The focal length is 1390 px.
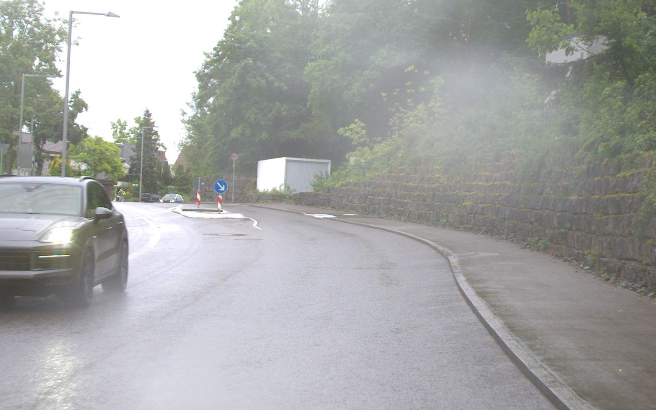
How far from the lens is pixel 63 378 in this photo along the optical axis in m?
11.2

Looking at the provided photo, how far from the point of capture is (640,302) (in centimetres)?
1918

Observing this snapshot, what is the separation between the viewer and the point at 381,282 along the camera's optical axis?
24.9 meters

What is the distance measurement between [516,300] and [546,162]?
1919cm

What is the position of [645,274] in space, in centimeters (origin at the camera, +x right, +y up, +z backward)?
(478, -104, -2095)

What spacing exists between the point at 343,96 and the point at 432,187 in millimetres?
22025

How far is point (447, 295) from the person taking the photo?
71.4 ft

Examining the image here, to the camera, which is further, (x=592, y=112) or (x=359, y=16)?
(x=359, y=16)

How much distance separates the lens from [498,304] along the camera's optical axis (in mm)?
18714

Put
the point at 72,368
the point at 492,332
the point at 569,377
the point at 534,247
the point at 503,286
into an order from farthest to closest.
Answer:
the point at 534,247 → the point at 503,286 → the point at 492,332 → the point at 72,368 → the point at 569,377

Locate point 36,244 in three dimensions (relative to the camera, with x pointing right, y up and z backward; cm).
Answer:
(-362, -48, -1723)

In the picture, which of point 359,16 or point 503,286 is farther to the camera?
point 359,16

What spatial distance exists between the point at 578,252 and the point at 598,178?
64.3 inches

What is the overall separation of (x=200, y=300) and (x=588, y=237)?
37.4ft

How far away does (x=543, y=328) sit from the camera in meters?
15.5

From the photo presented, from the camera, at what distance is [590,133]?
31.3 m

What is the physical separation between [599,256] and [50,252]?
1323 cm

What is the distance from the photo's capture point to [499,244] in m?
40.5

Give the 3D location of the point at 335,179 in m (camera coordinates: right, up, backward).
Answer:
(0.39, 1.41, -76.42)

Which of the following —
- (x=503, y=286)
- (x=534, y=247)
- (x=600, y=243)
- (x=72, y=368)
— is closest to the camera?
(x=72, y=368)

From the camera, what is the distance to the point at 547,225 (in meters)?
35.6

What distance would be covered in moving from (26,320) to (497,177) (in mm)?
31901

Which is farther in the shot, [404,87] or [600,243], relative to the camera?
[404,87]
